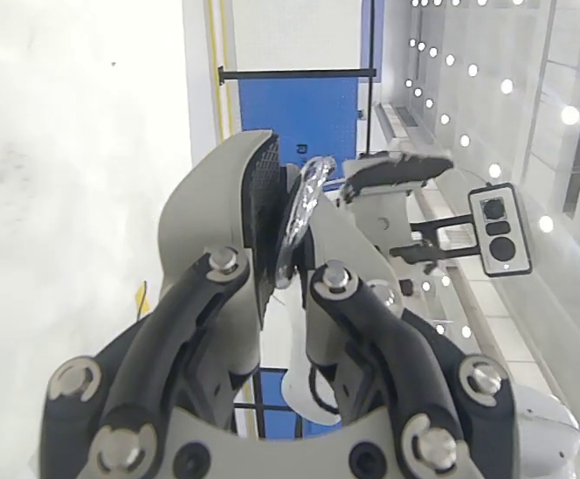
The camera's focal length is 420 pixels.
1. which is nearer, the point at <491, 312> or the point at <53, 337>
Reply in plain English.
Comparing how far the point at <491, 312> and the point at <53, 337> are from the camera, the nearer is the point at <53, 337>.
2. What's the depth to the point at <68, 228>? A rough figure will do. Reply in plain English.
The range from the camera to the point at <68, 228> is 0.36 m.
3. What is the depth value of the point at <40, 177>? A rough figure will do. Reply in plain English.
The estimated depth of the point at <40, 177> from the camera is 0.31 m.
4. Which is closest to the camera between the point at <507, 223> and the point at <543, 180>? Reply in plain English.
Comparing the point at <507, 223> with the point at <543, 180>, the nearer to the camera is the point at <507, 223>.
